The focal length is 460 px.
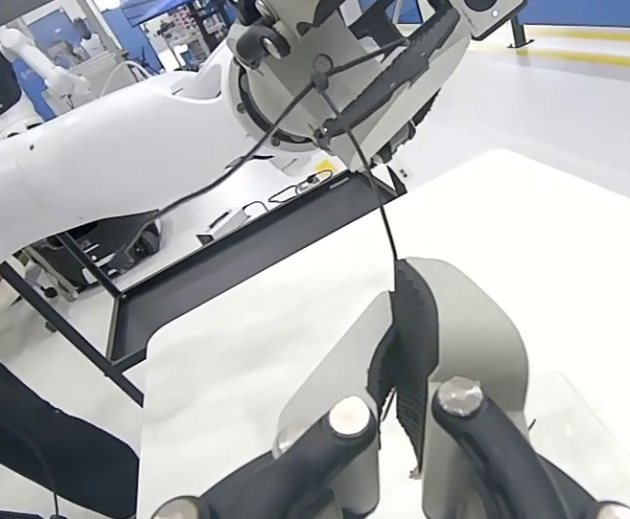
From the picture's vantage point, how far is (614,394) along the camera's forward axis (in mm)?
312

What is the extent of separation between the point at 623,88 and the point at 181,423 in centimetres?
154.9

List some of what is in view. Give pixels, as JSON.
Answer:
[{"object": "thin black zip tie", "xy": [382, 211]}]

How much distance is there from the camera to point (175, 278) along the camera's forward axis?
3.824ft

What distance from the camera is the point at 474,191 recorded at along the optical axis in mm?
600

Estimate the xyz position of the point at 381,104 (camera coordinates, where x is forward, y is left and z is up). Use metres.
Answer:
(0.218, -0.030, 0.075)

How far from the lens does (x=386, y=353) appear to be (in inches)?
3.93

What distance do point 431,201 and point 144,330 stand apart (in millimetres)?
702

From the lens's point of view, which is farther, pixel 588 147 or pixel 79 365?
pixel 79 365

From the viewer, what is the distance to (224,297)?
0.620m

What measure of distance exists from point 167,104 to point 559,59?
1.731 meters

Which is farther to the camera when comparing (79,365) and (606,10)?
(79,365)

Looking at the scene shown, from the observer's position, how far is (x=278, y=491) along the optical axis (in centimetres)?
7.1

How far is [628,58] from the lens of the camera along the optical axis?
52.72 inches

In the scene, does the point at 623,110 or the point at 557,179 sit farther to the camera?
the point at 623,110

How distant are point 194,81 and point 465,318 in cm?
33.2

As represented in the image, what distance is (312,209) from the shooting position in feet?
3.767

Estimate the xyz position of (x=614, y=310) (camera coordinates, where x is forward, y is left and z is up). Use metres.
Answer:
(0.363, -0.257, -0.045)
